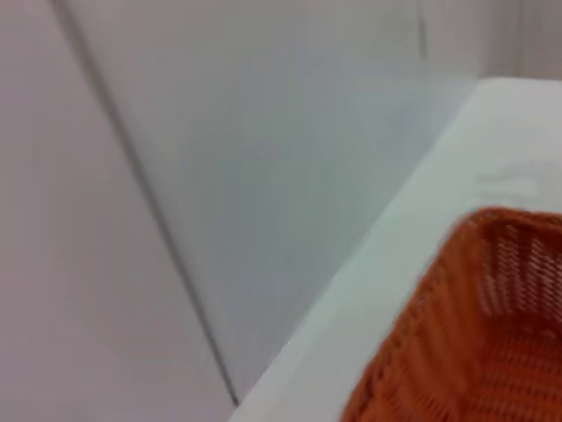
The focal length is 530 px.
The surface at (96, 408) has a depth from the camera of 309 mm.
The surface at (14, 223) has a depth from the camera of 244 mm.
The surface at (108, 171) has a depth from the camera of 280 mm.
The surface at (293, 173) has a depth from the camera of 422 mm.
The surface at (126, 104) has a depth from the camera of 280 mm.
